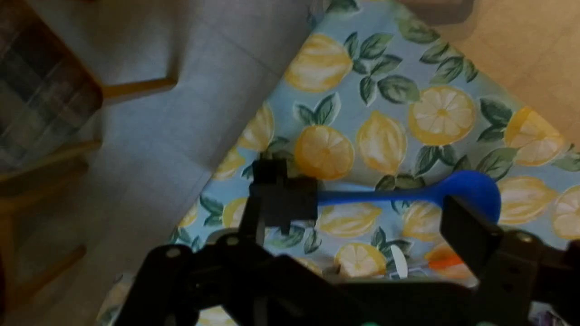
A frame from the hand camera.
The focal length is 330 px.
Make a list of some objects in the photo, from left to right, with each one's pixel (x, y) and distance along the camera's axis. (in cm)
wooden chair: [47, 93]; 75.7 cm
lemon print tablecloth: [374, 98]; 40.2 cm
blue spoon: [480, 191]; 39.5 cm

